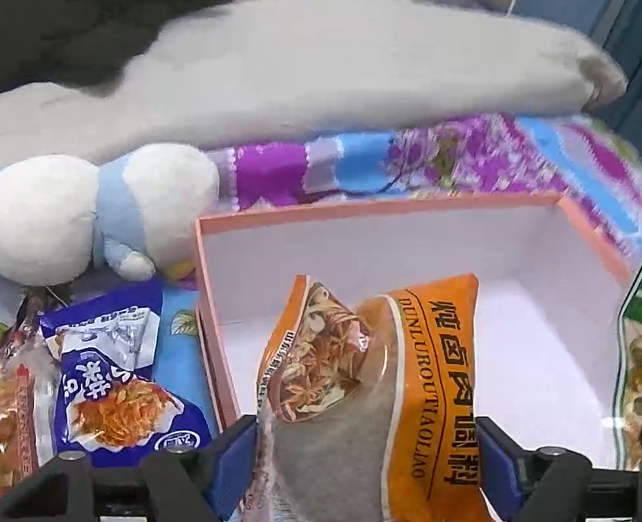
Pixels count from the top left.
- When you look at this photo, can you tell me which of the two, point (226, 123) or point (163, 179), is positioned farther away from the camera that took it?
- Point (226, 123)
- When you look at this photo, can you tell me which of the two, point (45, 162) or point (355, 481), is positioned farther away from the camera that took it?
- Point (45, 162)
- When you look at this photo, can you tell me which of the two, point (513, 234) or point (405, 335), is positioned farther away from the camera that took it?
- Point (513, 234)
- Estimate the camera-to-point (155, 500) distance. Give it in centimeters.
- 7.6 cm
